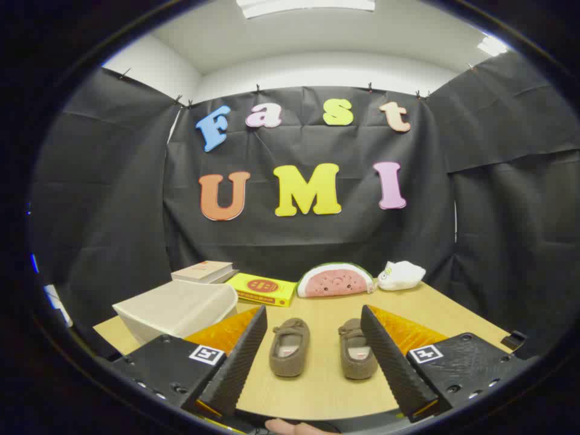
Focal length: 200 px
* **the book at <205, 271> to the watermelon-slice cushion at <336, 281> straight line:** 21.1 in
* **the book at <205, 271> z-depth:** 29.2 in
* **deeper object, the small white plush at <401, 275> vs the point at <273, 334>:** The small white plush at <401, 275>
